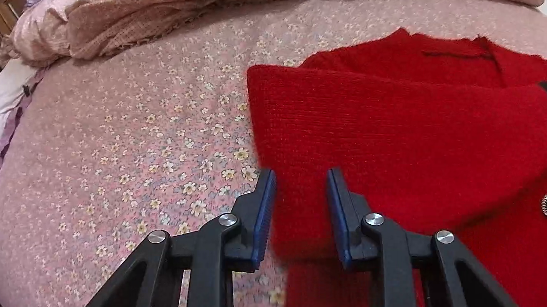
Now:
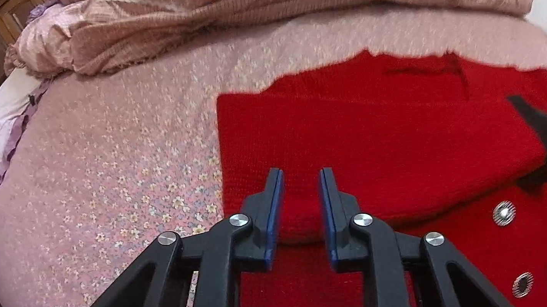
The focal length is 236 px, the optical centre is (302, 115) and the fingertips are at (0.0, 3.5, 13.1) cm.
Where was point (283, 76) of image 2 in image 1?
[316, 53]
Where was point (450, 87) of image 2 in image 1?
[485, 72]
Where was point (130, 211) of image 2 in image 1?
[137, 219]
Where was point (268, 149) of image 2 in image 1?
[306, 137]
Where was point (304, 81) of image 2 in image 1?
[341, 59]
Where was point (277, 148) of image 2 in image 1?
[315, 137]
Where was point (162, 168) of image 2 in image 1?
[175, 164]
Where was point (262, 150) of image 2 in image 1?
[301, 139]
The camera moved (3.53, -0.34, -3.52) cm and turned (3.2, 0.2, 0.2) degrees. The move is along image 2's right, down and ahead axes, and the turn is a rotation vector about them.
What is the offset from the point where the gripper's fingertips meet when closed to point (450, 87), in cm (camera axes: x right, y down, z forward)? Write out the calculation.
Match in image 1: (485, 72)
Lens distortion: too large to triangulate
Depth by eye ≈ 25.4 cm
Right of the camera ≈ 18.7 cm
Down from the camera ≈ -3.5 cm
From the fingertips = (right, down, depth) - fingertips = (18.7, -3.5, 25.4) - (0.0, 3.5, 13.1) = (18.7, -7.0, 12.3) cm
Between the fingers? no
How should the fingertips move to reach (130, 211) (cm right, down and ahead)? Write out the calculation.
Match in image 1: (137, 219)
Lens distortion: too large to triangulate
Depth by eye ≈ 16.3 cm
Right of the camera ≈ -15.9 cm
Down from the camera ≈ 8.9 cm
From the fingertips = (right, down, depth) - fingertips = (-15.9, 8.9, 16.3) - (0.0, 3.5, 13.1) = (-15.9, 5.4, 3.2) cm
Between the fingers? no
